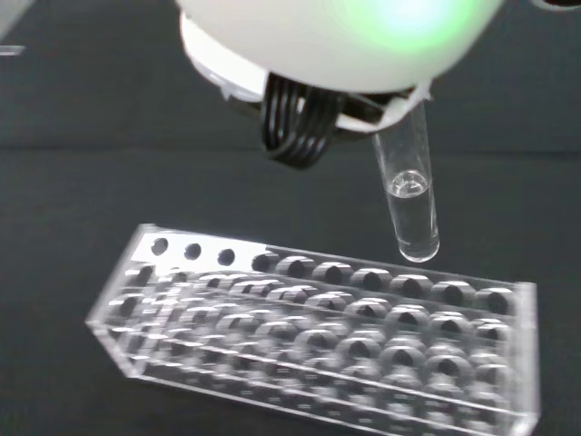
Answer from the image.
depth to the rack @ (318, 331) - 394 mm.
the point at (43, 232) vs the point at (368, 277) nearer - The point at (368, 277).
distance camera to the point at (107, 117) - 588 mm.
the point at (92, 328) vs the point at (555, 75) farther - The point at (555, 75).
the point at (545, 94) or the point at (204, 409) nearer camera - The point at (204, 409).
